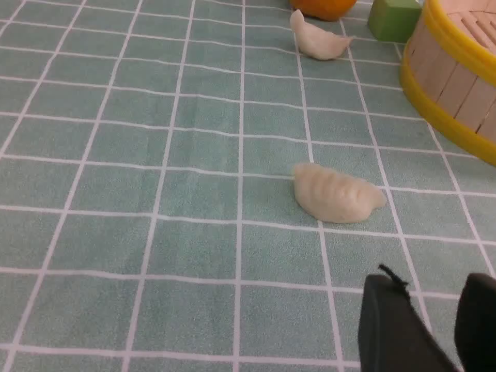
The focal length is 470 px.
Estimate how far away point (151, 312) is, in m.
0.22
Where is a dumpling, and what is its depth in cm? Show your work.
Pixel: (338, 197)
Opposite edges: (294, 184), (372, 209)
Apparent span = sqrt((372 - 294)^2 + (209 - 184)^2) = 82 px
True span ≈ 4.9 cm
Distance from the camera = focal length * true span / apparent span = 470 * 4.9 / 82 = 28.1 cm
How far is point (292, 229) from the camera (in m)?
0.27
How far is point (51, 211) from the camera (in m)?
0.25
